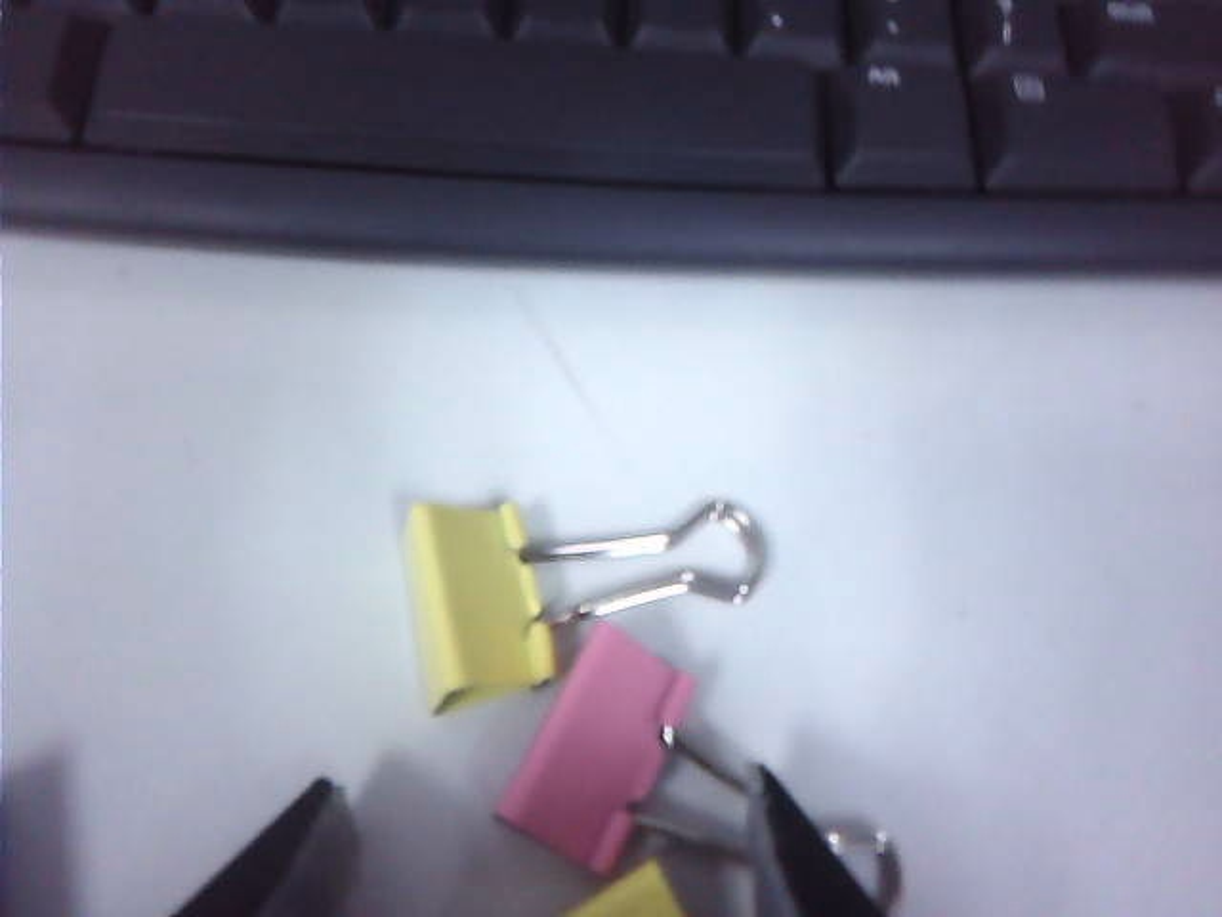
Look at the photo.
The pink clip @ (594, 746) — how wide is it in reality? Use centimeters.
Approx. 1.3 cm.
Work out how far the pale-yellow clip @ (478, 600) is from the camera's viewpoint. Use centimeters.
Approx. 9.5 cm.
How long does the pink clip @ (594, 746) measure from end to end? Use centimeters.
Approx. 2.1 cm.
